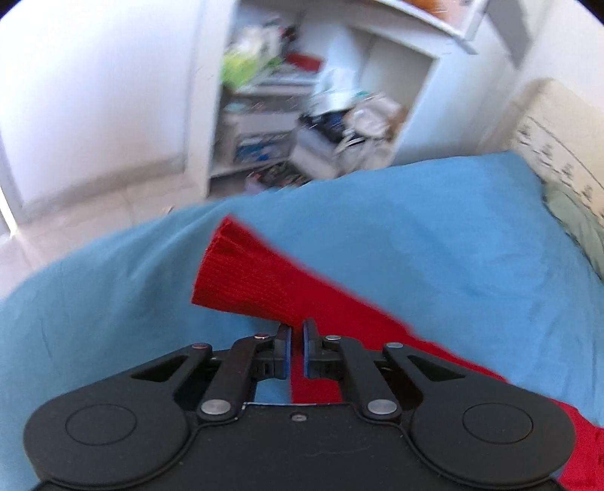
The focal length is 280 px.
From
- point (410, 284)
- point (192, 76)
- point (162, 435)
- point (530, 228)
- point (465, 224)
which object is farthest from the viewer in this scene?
point (192, 76)

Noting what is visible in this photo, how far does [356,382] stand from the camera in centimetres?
7.2

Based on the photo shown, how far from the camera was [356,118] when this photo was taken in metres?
0.639

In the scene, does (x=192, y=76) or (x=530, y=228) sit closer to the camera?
(x=530, y=228)

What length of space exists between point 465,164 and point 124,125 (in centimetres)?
83.5

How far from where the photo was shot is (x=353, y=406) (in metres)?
0.062

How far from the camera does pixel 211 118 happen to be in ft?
1.907

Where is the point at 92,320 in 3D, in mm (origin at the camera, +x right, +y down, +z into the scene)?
(-146, 41, 158)

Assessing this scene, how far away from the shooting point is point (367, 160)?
0.721 metres

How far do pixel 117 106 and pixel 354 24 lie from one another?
656 millimetres

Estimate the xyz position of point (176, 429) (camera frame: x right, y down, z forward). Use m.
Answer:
(-0.027, 0.037, 0.050)

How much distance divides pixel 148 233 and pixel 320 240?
0.151m

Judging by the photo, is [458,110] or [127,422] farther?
[458,110]

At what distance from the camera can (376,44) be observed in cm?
62.9

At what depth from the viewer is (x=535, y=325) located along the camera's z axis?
264 mm

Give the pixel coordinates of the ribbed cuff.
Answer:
(234,264)

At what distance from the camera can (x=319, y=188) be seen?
11.51 inches

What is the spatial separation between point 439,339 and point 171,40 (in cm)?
78.9
